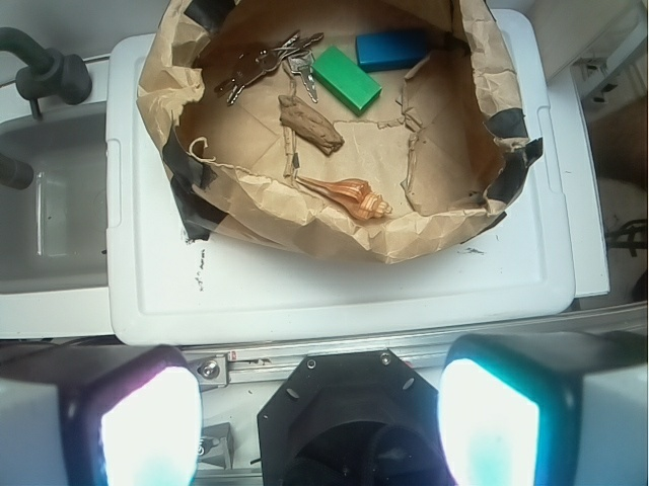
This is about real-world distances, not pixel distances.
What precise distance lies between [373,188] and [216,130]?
0.510 ft

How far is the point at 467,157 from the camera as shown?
29.3 centimetres

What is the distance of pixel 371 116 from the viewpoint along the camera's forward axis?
30.9 centimetres

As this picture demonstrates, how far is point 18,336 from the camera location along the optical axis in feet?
1.030

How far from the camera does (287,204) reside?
191mm

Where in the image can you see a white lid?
(334, 289)

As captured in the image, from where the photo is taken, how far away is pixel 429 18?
29.7cm

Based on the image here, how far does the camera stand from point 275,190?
0.191 meters

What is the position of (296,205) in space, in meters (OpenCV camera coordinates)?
(-0.007, -0.024, 0.190)

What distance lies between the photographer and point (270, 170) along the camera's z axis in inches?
12.00

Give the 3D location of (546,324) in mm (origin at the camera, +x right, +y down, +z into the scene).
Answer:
(219, 71, 295)

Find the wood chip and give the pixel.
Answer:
(310, 125)

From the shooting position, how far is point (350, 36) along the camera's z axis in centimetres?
31.1
